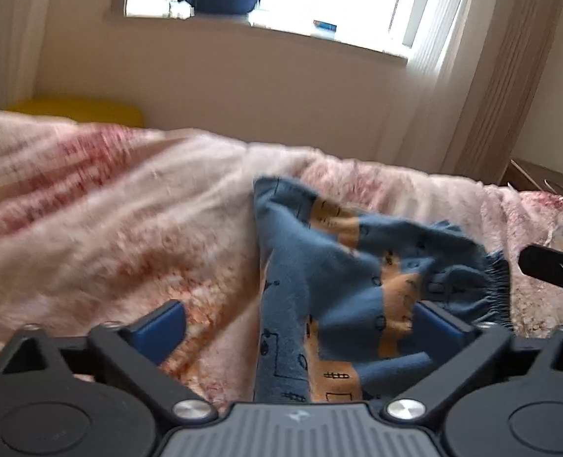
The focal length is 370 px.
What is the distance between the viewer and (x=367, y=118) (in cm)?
144.1

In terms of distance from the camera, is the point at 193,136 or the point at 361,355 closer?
the point at 361,355

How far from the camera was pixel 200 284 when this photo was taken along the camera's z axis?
239 mm

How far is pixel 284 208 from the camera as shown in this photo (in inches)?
10.41

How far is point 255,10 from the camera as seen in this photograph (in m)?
1.337

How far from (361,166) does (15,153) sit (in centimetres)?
35.2

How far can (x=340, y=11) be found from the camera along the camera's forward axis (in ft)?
5.406

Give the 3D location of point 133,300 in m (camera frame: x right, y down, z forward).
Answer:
(-0.096, 0.047, 0.219)

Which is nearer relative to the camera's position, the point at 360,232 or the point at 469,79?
the point at 360,232

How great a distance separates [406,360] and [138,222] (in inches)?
8.25

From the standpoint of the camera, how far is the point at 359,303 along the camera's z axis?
22.3 cm

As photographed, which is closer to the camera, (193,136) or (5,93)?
(193,136)

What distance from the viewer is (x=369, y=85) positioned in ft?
4.447

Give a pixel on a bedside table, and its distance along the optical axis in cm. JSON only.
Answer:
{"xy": [541, 174], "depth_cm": 90.7}

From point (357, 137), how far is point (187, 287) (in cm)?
138.4

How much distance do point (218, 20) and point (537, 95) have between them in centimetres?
131.2

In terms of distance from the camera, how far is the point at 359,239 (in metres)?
0.259

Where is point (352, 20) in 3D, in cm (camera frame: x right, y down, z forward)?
(37.0, -110.3, 168.5)
